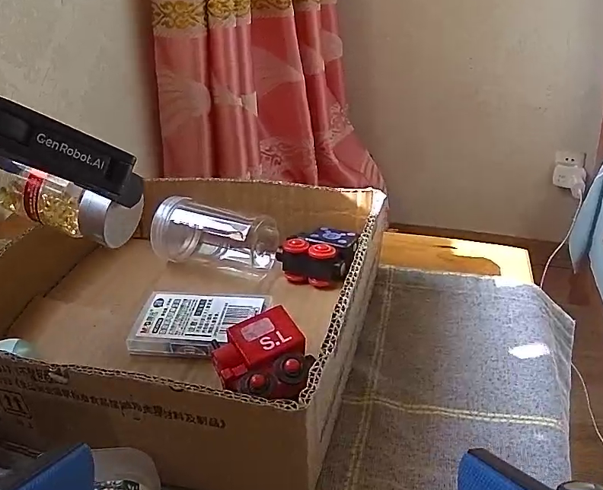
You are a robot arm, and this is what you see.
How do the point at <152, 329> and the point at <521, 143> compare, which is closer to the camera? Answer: point at <152, 329>
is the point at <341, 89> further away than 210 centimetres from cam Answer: nope
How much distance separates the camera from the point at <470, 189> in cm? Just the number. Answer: 150
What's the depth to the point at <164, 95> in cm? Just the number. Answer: 96
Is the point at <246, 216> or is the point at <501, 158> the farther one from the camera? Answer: point at <501, 158>
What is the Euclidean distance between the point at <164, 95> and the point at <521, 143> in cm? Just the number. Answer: 94
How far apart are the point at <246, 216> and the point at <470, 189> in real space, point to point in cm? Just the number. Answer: 120
